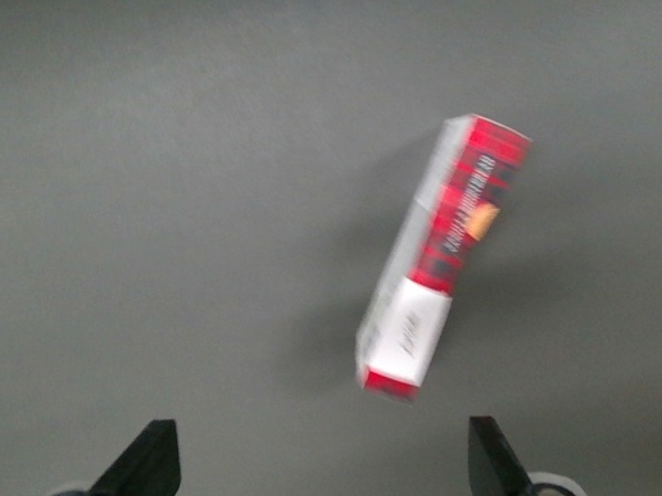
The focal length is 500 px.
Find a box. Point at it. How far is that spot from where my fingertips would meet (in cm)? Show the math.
Where the fingertips would meet: pixel (319, 421), depth: about 16.3 cm
Box: pixel (443, 262), depth: about 34.8 cm
Ahead = object depth - fingertip depth = 34.8 - 16.3 = 18.5 cm
Right of the fingertips: about 7.3 cm
Down from the fingertips: about -5.2 cm
Straight-line distance = sqrt(ahead^2 + right^2 + down^2) = sqrt(18.5^2 + 7.3^2 + (-5.2)^2) = 20.6 cm
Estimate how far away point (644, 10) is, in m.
0.41
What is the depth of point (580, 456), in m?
0.50
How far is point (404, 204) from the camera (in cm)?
43.7
